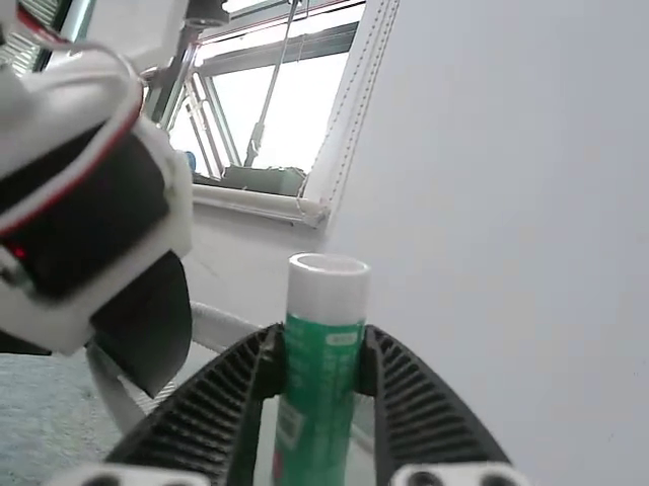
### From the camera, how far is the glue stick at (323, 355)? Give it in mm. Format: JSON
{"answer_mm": 112}

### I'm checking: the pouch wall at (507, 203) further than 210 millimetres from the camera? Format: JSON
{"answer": true}

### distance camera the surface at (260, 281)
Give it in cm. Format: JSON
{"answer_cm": 70.5}

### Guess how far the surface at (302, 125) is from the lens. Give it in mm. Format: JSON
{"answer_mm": 1058}

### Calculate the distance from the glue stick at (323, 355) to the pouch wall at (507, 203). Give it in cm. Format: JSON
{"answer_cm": 43.5}

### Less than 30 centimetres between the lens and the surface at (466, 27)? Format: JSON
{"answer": false}

